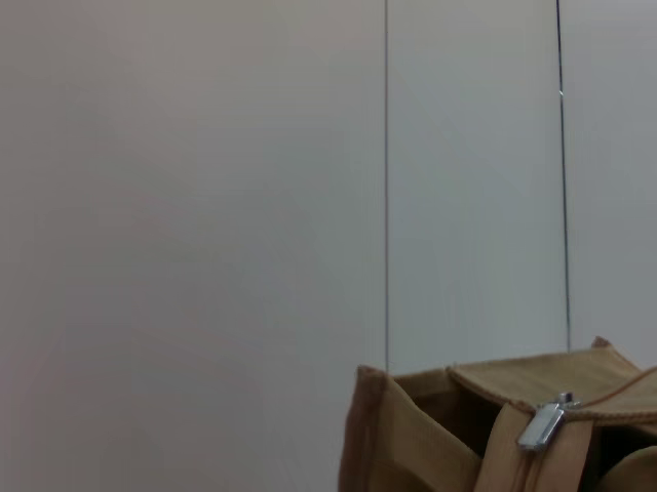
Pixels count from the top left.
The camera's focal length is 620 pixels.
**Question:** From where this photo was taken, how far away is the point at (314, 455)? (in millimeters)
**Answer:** 618

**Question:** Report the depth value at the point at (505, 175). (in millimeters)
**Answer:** 900

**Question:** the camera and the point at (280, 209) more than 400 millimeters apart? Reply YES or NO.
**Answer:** YES

